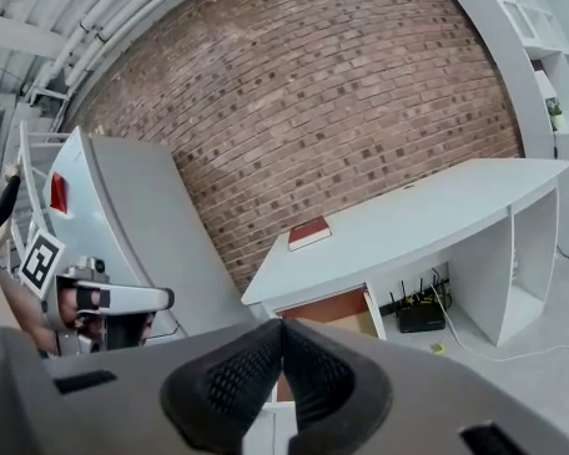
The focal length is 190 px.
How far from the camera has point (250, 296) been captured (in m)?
0.521

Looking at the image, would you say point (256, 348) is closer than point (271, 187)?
Yes

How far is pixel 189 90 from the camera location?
36.42 inches

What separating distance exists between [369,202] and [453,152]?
23.97 inches

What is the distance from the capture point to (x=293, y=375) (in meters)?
0.087

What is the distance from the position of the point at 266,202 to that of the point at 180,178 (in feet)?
1.731

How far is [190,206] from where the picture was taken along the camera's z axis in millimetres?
1014

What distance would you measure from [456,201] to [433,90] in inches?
30.58

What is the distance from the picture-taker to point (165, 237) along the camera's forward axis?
29.65 inches

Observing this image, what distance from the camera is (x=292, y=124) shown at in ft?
3.002

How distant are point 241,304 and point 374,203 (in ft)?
3.161

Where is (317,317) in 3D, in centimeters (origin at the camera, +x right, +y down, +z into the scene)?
(11.0, 30.1, 59.0)

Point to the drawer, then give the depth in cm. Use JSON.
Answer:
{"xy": [330, 308], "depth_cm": 56.4}

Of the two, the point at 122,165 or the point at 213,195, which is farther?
the point at 213,195

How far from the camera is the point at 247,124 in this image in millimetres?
944

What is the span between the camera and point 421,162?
86.0cm

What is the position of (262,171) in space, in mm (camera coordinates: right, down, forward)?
(-119, -306, 1000)

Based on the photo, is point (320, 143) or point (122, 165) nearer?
point (122, 165)
